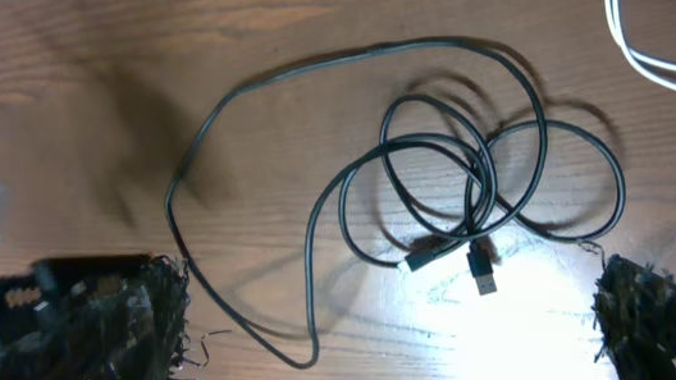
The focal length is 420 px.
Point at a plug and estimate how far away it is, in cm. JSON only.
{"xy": [480, 266], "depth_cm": 29.4}
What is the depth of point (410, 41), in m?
0.293
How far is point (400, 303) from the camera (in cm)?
32.6
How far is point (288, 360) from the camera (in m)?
0.368
